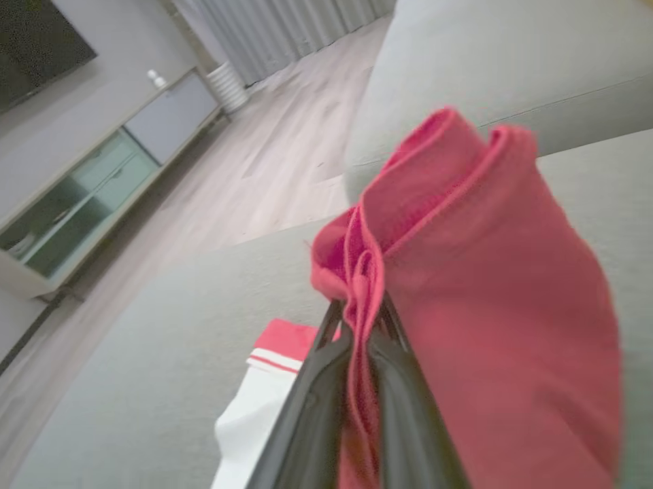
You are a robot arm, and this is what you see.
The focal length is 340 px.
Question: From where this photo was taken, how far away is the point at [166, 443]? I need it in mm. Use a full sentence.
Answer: The point at [166, 443] has a depth from the camera of 305 mm.

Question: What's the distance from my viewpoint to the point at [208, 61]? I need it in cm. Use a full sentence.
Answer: The depth of the point at [208, 61] is 329.9 cm.

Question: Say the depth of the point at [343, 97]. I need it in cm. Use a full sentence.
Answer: Seen from the camera, the point at [343, 97] lies at a depth of 204.7 cm.

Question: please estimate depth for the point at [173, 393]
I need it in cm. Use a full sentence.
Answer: The camera sees the point at [173, 393] at a depth of 34.7 cm.

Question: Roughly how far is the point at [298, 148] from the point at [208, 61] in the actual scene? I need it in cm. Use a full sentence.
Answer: Going straight from the point at [298, 148] to the point at [208, 61] covers 211.6 cm.

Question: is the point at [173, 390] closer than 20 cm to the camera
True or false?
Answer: false

